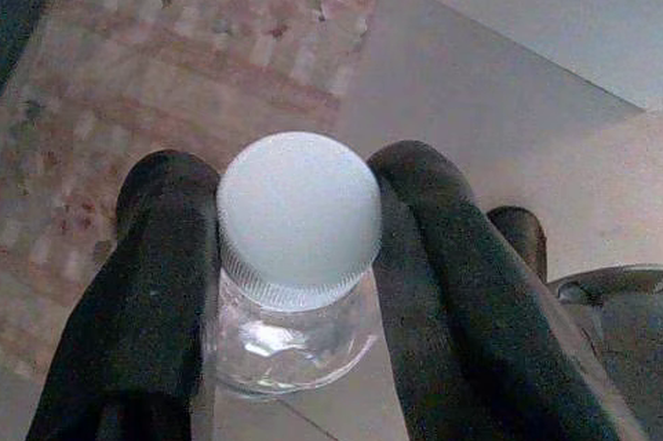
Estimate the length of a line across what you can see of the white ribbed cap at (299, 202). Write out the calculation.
Actual size ≈ 3.0 cm
Edges: (299, 132), (299, 309)
Size in pixels = 309 − 132 = 177 px
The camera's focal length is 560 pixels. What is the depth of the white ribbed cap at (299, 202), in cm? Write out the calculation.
Depth = focal length × actual size ÷ size in pixels = 560 × 3.0 ÷ 177 = 9.5 cm
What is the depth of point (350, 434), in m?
0.655
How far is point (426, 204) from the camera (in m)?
0.075
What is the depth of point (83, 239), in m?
0.741
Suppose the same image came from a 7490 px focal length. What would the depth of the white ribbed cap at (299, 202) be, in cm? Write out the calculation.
Depth = focal length × actual size ÷ size in pixels = 7490 × 3.0 ÷ 177 = 126.9 cm
